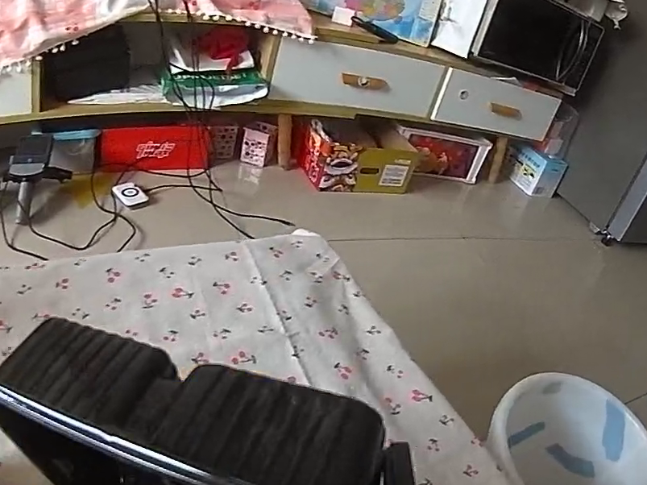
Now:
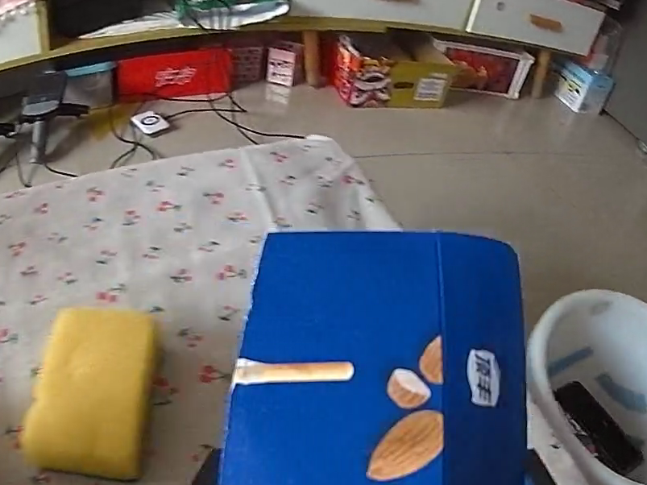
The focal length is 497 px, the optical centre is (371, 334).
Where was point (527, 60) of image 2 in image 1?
[485, 146]
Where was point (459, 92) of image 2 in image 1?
[421, 177]
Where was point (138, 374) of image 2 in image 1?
hidden
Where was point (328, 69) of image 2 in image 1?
[299, 152]
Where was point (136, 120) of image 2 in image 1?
[117, 190]
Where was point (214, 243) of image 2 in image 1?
[227, 331]
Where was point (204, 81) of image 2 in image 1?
[182, 157]
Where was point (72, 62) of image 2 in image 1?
[59, 126]
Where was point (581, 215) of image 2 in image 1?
[533, 297]
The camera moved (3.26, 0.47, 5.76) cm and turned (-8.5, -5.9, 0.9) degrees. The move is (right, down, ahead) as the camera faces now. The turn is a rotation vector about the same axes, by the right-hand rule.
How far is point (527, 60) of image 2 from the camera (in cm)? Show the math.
In image 1: (485, 146)
Lens distortion: too large to triangulate
Depth by eye ≈ 128.6 cm
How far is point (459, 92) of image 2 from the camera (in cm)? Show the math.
In image 1: (421, 177)
Lens distortion: too large to triangulate
Depth by eye ≈ 131.0 cm
